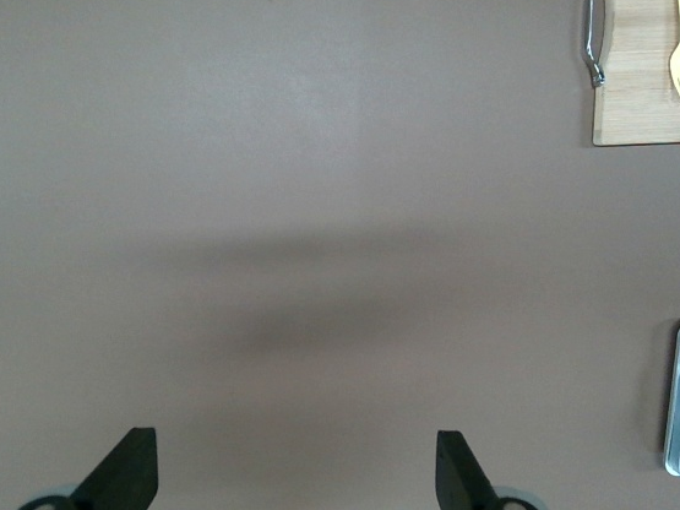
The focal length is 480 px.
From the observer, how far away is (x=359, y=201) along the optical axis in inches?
19.87

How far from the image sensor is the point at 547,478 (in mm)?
595

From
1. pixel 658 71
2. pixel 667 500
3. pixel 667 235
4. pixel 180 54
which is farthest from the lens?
pixel 667 500

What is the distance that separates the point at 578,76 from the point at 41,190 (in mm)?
566

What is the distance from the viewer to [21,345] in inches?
20.02

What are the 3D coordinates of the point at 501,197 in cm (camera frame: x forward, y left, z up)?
(51.6, -17.4, 6.1)

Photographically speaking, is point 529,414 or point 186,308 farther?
point 529,414

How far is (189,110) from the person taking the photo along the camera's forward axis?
472 mm

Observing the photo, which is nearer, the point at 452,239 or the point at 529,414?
the point at 452,239

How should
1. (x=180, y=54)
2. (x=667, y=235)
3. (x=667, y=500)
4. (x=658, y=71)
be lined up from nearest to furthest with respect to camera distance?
1. (x=180, y=54)
2. (x=658, y=71)
3. (x=667, y=235)
4. (x=667, y=500)

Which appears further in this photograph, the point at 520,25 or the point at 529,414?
the point at 529,414

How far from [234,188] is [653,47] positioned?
449 mm

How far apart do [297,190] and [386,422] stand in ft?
0.956

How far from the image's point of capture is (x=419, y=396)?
1.829ft

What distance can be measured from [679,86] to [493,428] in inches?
16.67

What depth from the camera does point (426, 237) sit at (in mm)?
518

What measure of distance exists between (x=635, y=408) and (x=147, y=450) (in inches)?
24.50

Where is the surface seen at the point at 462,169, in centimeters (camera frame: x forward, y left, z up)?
(50.6, -12.9, 9.0)

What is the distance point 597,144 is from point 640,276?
163 millimetres

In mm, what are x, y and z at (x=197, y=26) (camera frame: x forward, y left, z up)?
(457, 138, 221)

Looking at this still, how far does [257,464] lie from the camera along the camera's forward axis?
561mm

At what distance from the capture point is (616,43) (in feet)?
1.595

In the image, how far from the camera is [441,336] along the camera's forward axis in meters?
0.544
